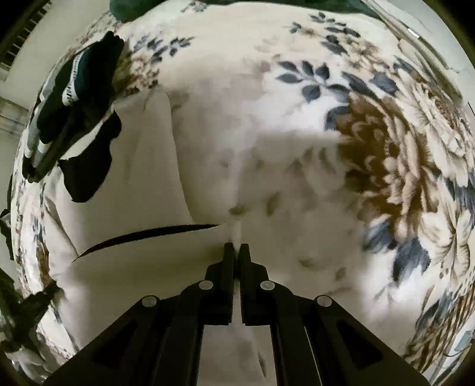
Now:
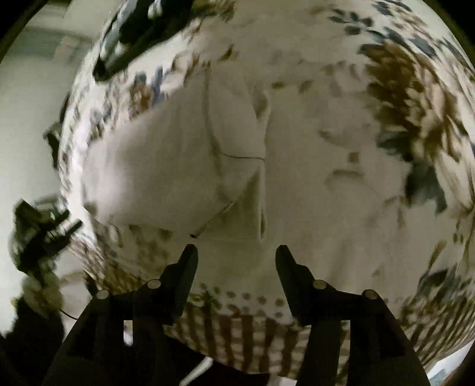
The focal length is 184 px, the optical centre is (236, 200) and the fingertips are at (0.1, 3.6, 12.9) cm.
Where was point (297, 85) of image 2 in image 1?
[262, 205]
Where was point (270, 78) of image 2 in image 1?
[224, 200]
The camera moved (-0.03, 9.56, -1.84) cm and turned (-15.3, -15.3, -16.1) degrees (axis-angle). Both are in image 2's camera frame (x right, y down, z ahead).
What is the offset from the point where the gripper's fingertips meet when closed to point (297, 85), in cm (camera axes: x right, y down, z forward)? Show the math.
Match in image 1: (262, 205)
Lens distortion: too large to triangulate
Depth ≈ 15.3 cm
Right of the camera ≈ 6.3 cm
Down from the camera ≈ -11.8 cm
From the fingertips = (right, down, depth) - fingertips = (6.3, -11.8, 15.3) - (0.1, 3.6, 12.9) = (6.2, -15.4, 2.4) cm
Is that point where the fingertips would close? no
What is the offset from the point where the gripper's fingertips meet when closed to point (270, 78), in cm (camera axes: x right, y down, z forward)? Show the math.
Match in image 1: (224, 200)
Lens distortion: too large to triangulate
Depth ≈ 16.5 cm
Right of the camera ≈ 3.7 cm
Down from the camera ≈ -13.4 cm
From the fingertips = (right, down, depth) - fingertips = (3.7, -13.4, 16.5) - (0.1, 3.6, 12.9) = (3.6, -17.0, 3.6) cm
Is that point where the fingertips would close? no
